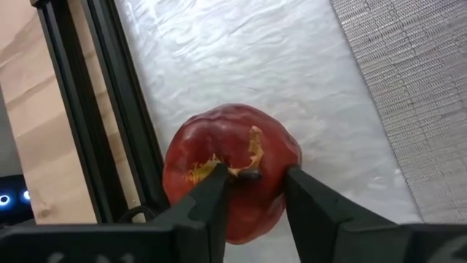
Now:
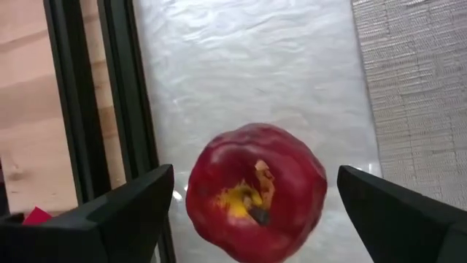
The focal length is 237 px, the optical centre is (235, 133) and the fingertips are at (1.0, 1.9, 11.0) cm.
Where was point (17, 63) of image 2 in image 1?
[34, 109]
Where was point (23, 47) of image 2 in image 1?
[38, 94]
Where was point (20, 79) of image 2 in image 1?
[37, 123]
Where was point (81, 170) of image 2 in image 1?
[98, 196]
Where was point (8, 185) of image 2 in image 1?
[39, 222]
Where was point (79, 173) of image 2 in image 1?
[96, 199]
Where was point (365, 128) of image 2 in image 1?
[364, 105]
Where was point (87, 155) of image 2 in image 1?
[101, 181]
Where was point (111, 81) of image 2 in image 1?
[113, 107]
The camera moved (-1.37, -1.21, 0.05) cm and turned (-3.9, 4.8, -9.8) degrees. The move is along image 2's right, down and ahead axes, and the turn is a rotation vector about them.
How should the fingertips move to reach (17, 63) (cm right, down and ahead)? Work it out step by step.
In image 1: (34, 109)
Lens distortion: small
With the camera's turn undone = (34, 109) rotated by (3.9, -4.8, 9.8) degrees = (3, 51)
Shift in x = 3 - 17 = -14 px
Pixels from centre = 3 - 235 = -232 px
Depth = (focal length * move right - pixels from centre * move ahead) / shift = (237 * (-1.37) - (-232) * 0.05) / (-14) = (-324.69 - (-11.6)) / (-14) = -313.09 / (-14) = 22.4 cm
Right of the camera: about -20.8 cm
Down from the camera: about -6.7 cm
From the fingertips = (right, down, depth) - fingertips = (-20.8, -6.7, 22.4) - (1.0, 1.9, 11.0) = (-21.8, -8.6, 11.4) cm
Between the fingers? no
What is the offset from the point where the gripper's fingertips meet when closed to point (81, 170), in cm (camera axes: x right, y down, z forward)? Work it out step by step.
In image 1: (98, 196)
Lens distortion: small
With the camera's turn undone = (98, 196) rotated by (3.9, -4.8, 9.8) degrees = (64, 155)
Shift in x = 64 - 81 = -17 px
Pixels from centre = 64 - 235 = -171 px
Depth = (focal length * move right - pixels from centre * move ahead) / shift = (237 * (-1.37) - (-171) * 0.05) / (-17) = (-324.69 - (-8.55)) / (-17) = -316.14 / (-17) = 18.6 cm
Right of the camera = (x - centre x) * depth / focal length = (81 - 235) * 18.6 / 237 = -12.1 cm
Down from the camera = (y - centre y) * depth / focal length = (170 - 133) * 18.6 / 237 = 2.9 cm
From the fingertips = (right, down, depth) - fingertips = (-12.1, 2.9, 18.6) - (1.0, 1.9, 11.0) = (-13.1, 1.0, 7.6) cm
Between the fingers? no
